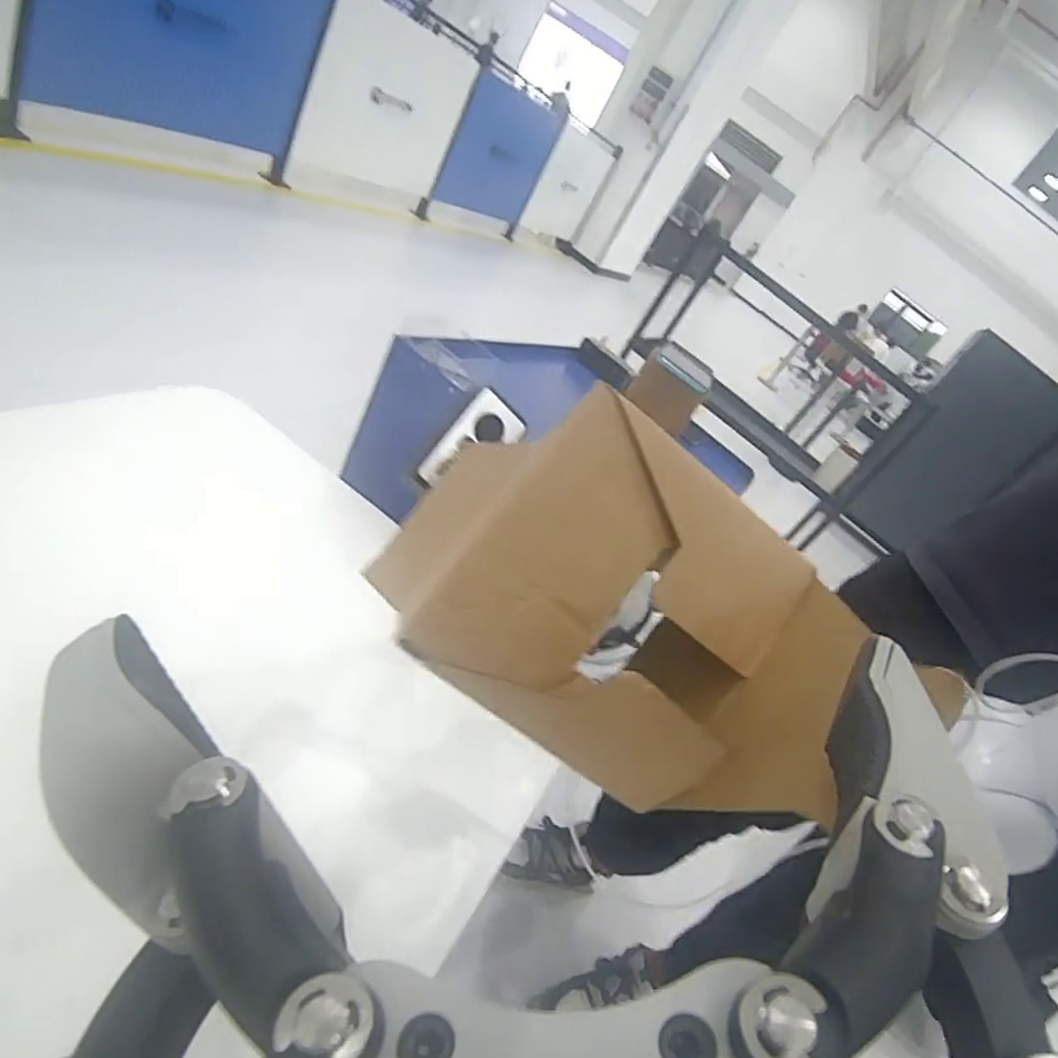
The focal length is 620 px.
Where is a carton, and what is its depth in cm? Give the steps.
Location: (593, 582)
Endpoints: (552, 753), (748, 507)
Apparent span = √((748 - 552)² + (753 - 507)²) = 315 px
Physical span ≈ 8.5 cm
Distance = focal length × physical span / apparent span = 620 × 8.5 / 315 = 16.7 cm
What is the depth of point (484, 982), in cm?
108.9
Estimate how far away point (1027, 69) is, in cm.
530.5
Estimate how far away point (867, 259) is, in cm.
650.0
